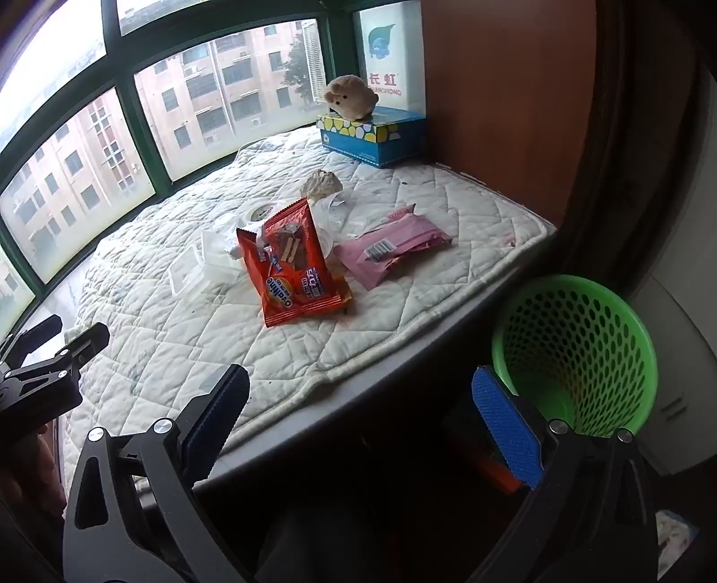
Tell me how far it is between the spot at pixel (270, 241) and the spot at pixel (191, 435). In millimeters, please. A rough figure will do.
Approximately 243 millimetres.
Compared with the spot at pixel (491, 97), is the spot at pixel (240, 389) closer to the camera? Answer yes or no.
Yes.
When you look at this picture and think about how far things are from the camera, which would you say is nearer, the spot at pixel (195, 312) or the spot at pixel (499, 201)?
The spot at pixel (195, 312).
